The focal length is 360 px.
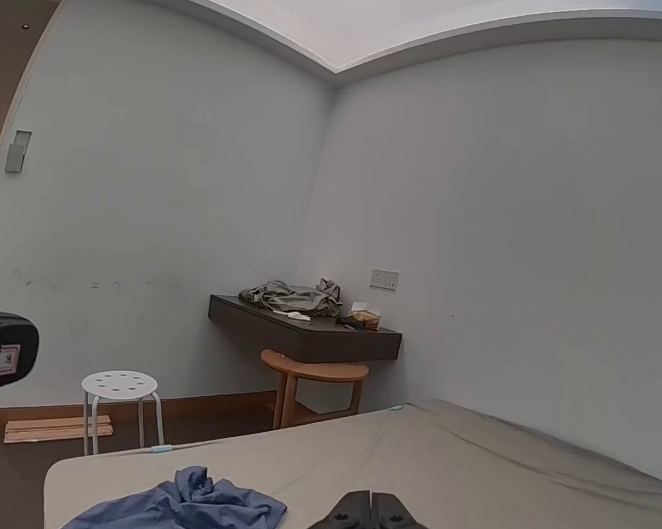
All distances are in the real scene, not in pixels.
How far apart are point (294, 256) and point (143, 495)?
6.543 ft

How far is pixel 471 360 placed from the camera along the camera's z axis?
1423mm

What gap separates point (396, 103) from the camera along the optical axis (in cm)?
203.9

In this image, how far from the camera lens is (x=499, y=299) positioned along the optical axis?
1.386 metres

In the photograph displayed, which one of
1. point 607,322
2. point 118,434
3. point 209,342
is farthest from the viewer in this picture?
point 209,342

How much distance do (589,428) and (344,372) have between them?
990mm

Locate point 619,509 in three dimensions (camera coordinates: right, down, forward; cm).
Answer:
(78.6, 61.8, 57.5)

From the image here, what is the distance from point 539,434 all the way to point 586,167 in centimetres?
111.3

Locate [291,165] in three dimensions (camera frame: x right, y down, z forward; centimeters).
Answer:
(-26.9, -66.9, 235.8)

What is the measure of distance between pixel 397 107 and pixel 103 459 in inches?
85.11

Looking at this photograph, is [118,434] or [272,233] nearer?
[118,434]

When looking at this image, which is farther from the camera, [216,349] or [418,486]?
[216,349]

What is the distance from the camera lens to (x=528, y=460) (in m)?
0.887

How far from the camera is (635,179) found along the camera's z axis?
103.3 centimetres

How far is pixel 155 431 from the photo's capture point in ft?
5.362

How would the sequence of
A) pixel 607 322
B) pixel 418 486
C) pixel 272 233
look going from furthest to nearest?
pixel 272 233 → pixel 607 322 → pixel 418 486

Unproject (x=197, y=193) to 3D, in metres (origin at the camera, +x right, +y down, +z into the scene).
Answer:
(-0.761, -0.430, 1.969)

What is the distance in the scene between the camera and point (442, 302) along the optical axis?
1.591 metres

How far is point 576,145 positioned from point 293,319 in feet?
4.747

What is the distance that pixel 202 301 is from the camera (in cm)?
203.1

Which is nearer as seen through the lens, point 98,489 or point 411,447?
point 98,489

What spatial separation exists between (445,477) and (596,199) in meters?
1.189

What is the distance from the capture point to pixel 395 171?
1.957 meters
